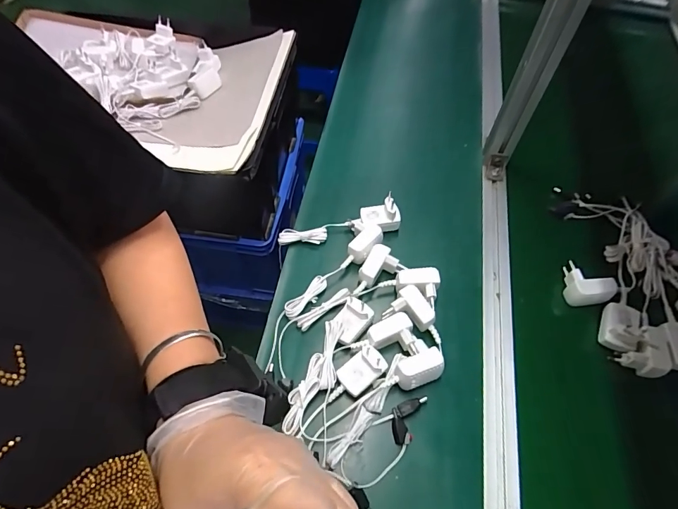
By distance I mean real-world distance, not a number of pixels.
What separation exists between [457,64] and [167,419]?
0.879 metres

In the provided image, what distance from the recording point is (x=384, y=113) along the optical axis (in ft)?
2.974

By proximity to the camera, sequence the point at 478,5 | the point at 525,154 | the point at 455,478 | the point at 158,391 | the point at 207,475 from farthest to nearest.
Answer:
the point at 525,154 → the point at 478,5 → the point at 455,478 → the point at 158,391 → the point at 207,475

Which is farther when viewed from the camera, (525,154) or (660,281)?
(525,154)

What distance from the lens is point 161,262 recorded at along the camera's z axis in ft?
1.066

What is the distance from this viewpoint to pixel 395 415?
484 millimetres

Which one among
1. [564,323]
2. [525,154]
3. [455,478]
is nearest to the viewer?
[455,478]

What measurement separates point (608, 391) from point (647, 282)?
0.171 m

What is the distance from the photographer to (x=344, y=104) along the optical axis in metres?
0.962

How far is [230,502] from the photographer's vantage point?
0.199 m

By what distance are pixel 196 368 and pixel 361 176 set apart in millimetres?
695

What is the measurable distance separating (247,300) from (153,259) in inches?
33.08

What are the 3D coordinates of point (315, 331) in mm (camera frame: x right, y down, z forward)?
(-33, 107, 552)

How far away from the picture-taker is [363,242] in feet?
1.950

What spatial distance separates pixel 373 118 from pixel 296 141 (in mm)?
235

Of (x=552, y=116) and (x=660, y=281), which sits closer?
(x=660, y=281)

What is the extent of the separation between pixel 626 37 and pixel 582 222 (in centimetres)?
73.7

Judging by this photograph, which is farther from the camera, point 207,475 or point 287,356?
point 287,356

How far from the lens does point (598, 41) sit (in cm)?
107.3

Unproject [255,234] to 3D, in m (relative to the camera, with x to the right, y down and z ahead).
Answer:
(-0.181, -0.044, 0.861)

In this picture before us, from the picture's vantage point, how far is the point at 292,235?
2.036ft

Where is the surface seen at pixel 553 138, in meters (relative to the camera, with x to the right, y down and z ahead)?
(0.761, -0.411, 1.409)

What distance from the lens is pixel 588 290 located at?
1.828 feet
